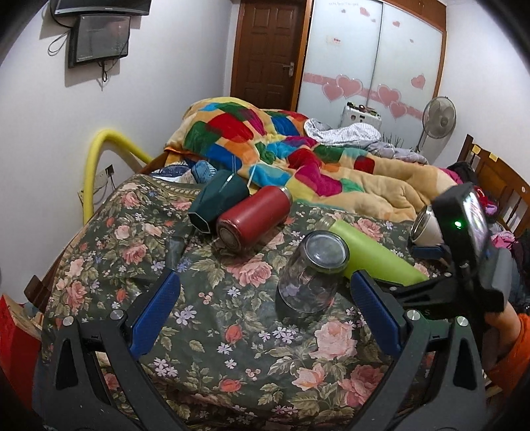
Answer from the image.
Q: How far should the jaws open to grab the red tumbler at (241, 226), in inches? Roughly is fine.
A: The span of the red tumbler at (241, 226) from edge to edge is 2 in.
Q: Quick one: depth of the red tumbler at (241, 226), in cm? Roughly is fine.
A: Seen from the camera, the red tumbler at (241, 226) lies at a depth of 25 cm.
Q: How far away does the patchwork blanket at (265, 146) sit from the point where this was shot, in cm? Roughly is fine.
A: The z-distance from the camera to the patchwork blanket at (265, 146) is 79 cm.
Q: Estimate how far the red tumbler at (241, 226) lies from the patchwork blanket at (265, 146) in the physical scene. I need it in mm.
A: The red tumbler at (241, 226) lies at a distance from the patchwork blanket at (265, 146) of about 606 mm.
